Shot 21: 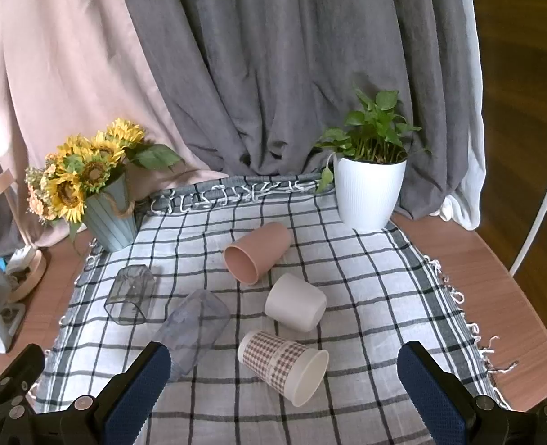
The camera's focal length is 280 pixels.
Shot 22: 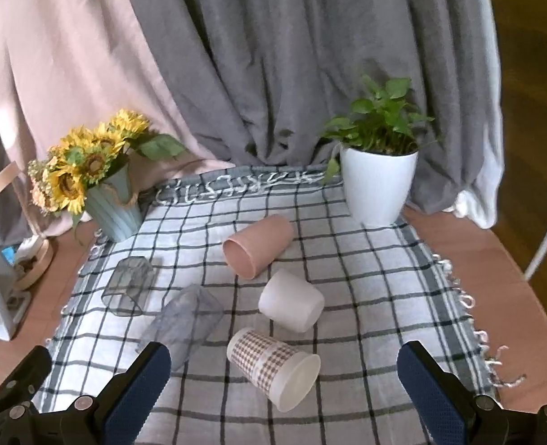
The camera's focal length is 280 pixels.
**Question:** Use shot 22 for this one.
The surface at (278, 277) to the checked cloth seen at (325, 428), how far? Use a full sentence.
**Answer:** As the crow flies, the surface at (278, 277) to the checked cloth seen at (325, 428) is 19.1 centimetres.

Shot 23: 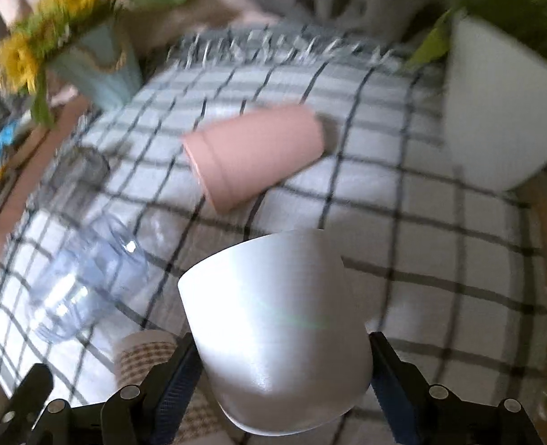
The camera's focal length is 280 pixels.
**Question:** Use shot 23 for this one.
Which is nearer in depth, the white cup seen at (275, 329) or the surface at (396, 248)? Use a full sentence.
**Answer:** In the comparison between the white cup seen at (275, 329) and the surface at (396, 248), the closer to the camera is the white cup seen at (275, 329).

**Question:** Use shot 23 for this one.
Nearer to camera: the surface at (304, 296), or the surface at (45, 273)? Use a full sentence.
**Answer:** Of the two, the surface at (304, 296) and the surface at (45, 273), the one nearest the camera is the surface at (304, 296).

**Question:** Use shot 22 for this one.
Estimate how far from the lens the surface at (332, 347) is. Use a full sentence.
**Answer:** The camera sees the surface at (332, 347) at a depth of 32.0 centimetres.

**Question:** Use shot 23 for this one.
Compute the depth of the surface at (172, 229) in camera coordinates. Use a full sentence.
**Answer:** The surface at (172, 229) appears at a camera distance of 24.5 centimetres.

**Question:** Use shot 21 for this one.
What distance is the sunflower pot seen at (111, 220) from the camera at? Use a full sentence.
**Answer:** The sunflower pot seen at (111, 220) lies at roughly 51.8 centimetres from the camera.

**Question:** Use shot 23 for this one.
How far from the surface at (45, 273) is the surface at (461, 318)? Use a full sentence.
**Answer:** The vector from the surface at (461, 318) to the surface at (45, 273) has a length of 33.3 centimetres.

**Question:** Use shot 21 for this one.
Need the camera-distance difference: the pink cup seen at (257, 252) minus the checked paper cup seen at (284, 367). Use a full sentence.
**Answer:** The extra depth of the pink cup seen at (257, 252) over the checked paper cup seen at (284, 367) is 16.0 centimetres.

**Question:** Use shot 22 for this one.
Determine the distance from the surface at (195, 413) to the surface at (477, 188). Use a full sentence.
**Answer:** Measured point to point, the surface at (195, 413) and the surface at (477, 188) are 65.0 centimetres apart.

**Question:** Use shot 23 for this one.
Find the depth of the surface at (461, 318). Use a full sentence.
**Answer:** The camera sees the surface at (461, 318) at a depth of 16.4 centimetres.

